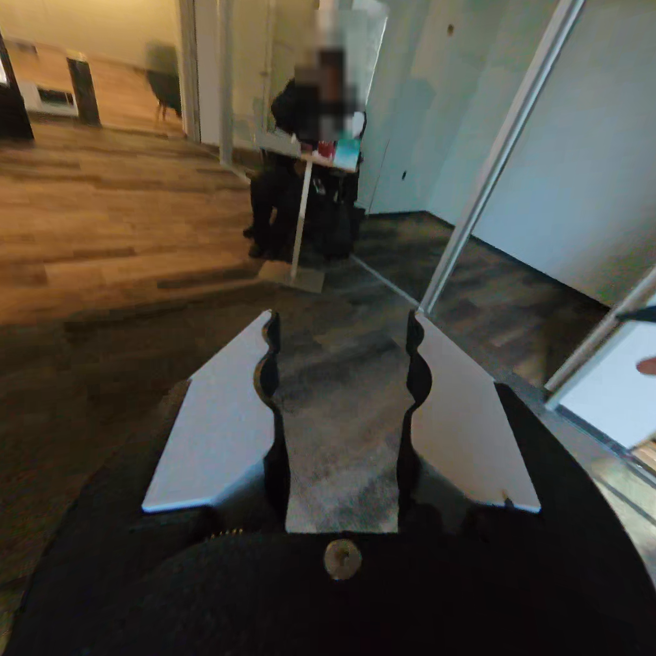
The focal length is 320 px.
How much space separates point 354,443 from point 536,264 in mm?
3256

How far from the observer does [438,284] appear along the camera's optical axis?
2.120 meters

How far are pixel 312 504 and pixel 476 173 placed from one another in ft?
12.813

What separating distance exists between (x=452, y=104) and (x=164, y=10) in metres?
3.375

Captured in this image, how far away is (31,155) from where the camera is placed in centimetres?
297.3

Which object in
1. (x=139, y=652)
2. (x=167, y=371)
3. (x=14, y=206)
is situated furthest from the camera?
(x=14, y=206)

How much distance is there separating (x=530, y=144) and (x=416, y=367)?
160.55 inches

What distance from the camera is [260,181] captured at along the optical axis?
6.903 ft

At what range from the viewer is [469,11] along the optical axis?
2870 mm

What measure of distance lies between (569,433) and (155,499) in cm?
208.4

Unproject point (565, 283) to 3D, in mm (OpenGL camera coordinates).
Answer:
(2519, 456, -3235)

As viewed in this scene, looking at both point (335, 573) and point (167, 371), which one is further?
point (167, 371)

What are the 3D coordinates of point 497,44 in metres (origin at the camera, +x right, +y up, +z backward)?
(1.689, 2.780, -3.188)

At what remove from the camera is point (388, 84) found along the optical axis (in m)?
2.808

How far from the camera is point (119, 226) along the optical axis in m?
2.337

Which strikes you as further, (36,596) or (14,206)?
(14,206)

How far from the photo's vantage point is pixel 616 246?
280.6cm

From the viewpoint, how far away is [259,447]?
0.072 meters

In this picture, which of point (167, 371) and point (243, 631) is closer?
point (243, 631)

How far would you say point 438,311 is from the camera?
92.28 inches

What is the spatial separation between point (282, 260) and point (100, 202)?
1456 millimetres

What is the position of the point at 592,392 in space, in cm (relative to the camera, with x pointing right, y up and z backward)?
(136.9, -33.8, -154.0)

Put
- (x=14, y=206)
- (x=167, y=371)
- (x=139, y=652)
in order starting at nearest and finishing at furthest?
1. (x=139, y=652)
2. (x=167, y=371)
3. (x=14, y=206)
